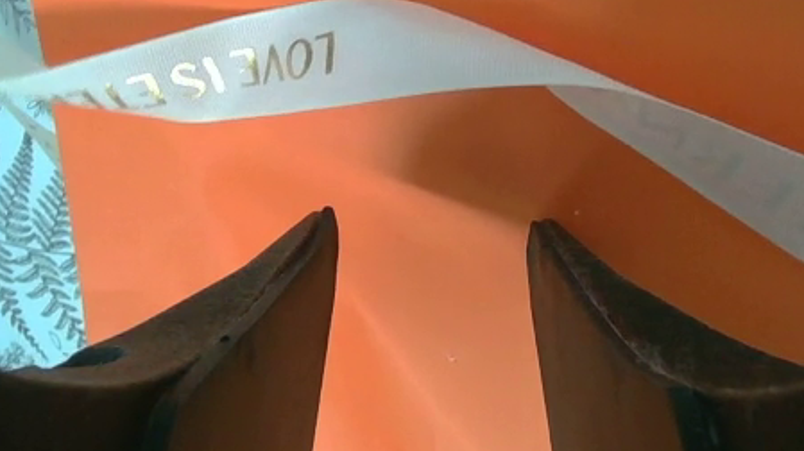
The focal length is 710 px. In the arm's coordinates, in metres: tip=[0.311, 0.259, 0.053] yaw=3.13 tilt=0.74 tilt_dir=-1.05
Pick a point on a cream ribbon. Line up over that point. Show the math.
Cream ribbon: at (346, 51)
Going straight down, the gripper lands at: (447, 219)
Offset right in the picture ≈ -0.022 m
Offset up in the picture ≈ 0.037 m
Picture right, in the arm's axes = (cos(yaw), sin(yaw)) = (cos(3.13), sin(3.13)) = (-1.000, 0.012)
Picture up, in the arm's axes = (-sin(yaw), cos(yaw)) = (-0.012, -1.000)
Move = offset right · picture right + offset up · picture up = -0.022 · (-1.000, 0.012) + 0.037 · (-0.012, -1.000) = (0.022, -0.037) m
New position = tip + move = (0.311, 0.259) + (0.022, -0.037) = (0.333, 0.222) m
Distance to move = √(0.022² + (-0.037)²) = 0.043 m
Already lined up (within 0.02 m)? 0.043 ≥ 0.02, so no
